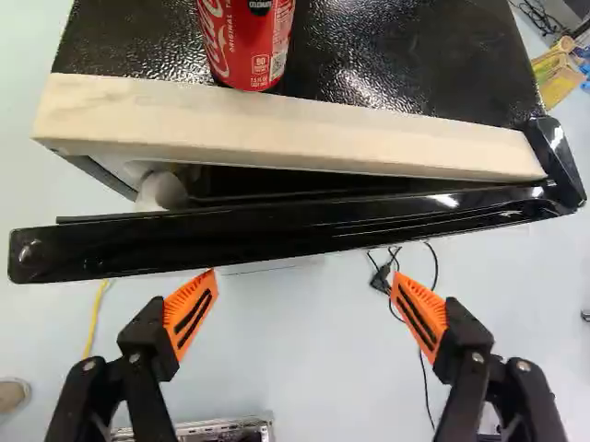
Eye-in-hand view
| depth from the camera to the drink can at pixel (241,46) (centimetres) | 14.6 |
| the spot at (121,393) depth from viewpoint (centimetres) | 10.6 |
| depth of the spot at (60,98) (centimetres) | 14.5 |
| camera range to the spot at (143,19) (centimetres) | 18.0 |
